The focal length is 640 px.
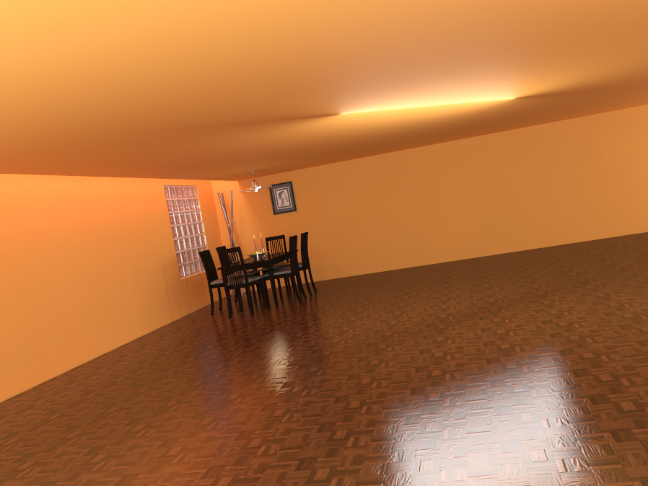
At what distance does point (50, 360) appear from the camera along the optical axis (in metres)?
5.64

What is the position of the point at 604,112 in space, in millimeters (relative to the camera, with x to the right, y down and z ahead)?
(3806, -1778, 8616)

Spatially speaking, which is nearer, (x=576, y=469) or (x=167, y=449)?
(x=576, y=469)

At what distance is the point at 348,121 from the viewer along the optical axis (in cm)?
515

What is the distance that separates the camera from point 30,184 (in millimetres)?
5742

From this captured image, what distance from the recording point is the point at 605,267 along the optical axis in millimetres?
6397

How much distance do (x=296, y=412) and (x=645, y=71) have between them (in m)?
4.02

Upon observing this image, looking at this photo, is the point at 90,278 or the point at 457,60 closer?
the point at 457,60

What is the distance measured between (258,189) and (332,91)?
4.80 meters

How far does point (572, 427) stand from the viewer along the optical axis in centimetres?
259

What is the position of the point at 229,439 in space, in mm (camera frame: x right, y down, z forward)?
(-470, 974, 3189)

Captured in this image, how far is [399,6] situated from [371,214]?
7.21 metres

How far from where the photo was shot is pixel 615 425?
2.53 meters

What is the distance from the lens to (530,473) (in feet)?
7.41

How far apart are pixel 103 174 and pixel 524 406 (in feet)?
14.7

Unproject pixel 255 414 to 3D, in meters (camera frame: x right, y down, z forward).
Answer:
(-0.37, 0.94, 3.52)

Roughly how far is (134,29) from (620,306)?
388 centimetres

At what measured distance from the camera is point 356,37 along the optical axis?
262 centimetres

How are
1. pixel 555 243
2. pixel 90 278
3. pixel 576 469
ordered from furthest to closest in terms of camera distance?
pixel 555 243, pixel 90 278, pixel 576 469

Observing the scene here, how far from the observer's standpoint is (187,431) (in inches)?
135

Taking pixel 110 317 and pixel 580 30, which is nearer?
pixel 580 30

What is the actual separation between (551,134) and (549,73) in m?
4.75

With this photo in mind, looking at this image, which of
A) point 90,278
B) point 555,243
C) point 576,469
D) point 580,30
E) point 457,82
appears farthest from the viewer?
point 555,243
